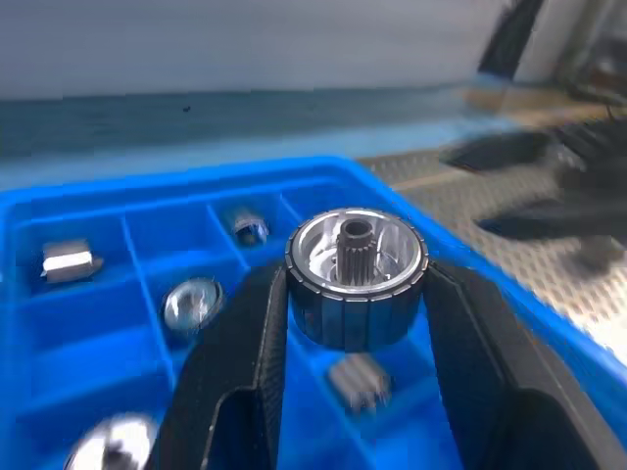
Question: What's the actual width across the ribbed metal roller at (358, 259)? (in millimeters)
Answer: 33 millimeters

